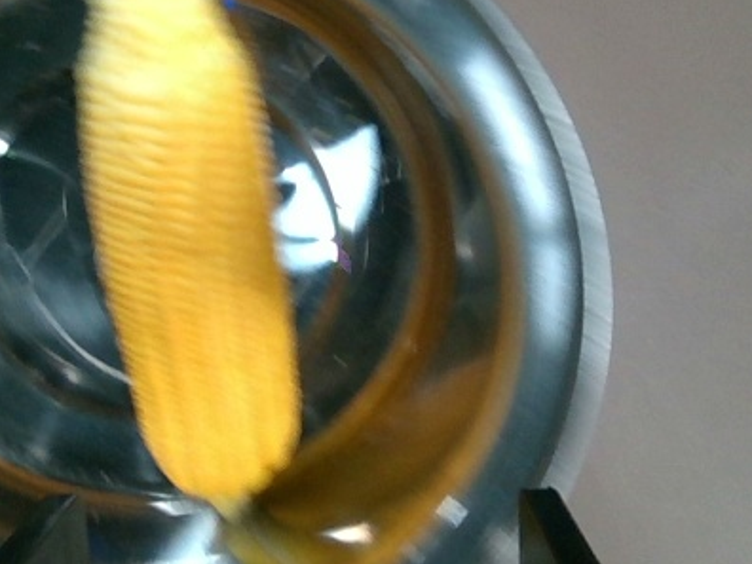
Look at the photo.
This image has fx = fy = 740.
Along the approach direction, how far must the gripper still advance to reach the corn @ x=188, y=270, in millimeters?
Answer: 82 millimeters
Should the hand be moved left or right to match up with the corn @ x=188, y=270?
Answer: Left
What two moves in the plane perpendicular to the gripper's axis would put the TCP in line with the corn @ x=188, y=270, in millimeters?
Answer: 42 millimeters to the left, 39 millimeters up
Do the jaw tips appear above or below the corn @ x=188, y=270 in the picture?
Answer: Below
